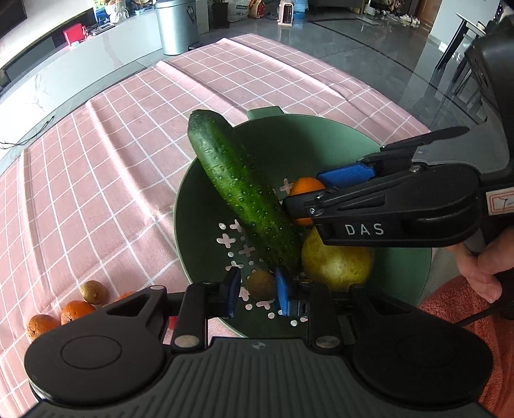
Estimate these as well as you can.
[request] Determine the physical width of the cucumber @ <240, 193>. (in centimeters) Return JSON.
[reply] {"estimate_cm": 3.4}
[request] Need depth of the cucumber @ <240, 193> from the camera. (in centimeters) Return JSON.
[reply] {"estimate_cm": 16.4}
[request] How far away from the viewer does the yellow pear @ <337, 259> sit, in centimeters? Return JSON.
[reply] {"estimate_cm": 16.3}
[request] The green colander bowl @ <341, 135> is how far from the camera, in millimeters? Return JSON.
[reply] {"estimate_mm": 210}
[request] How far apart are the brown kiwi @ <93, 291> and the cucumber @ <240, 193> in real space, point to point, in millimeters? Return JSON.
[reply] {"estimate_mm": 169}
